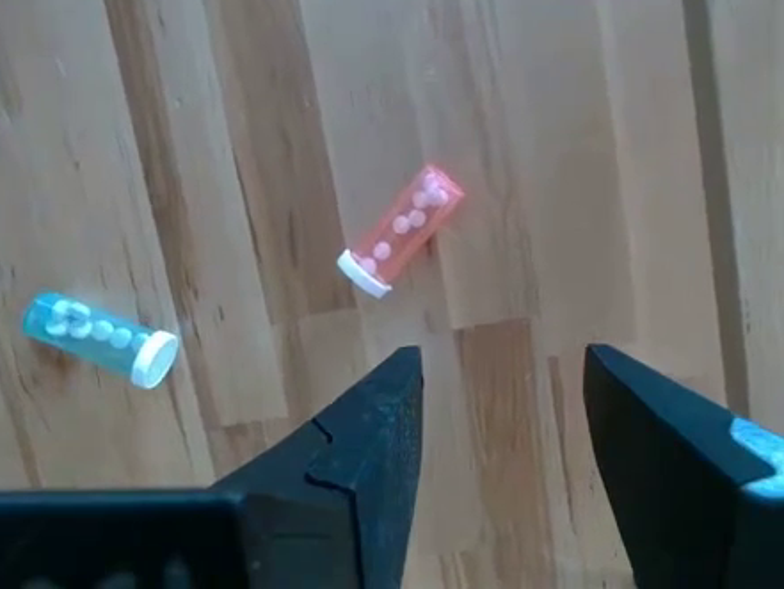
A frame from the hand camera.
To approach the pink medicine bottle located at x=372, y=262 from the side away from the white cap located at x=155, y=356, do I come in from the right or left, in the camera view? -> Right
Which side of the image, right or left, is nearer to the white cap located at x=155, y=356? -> Left
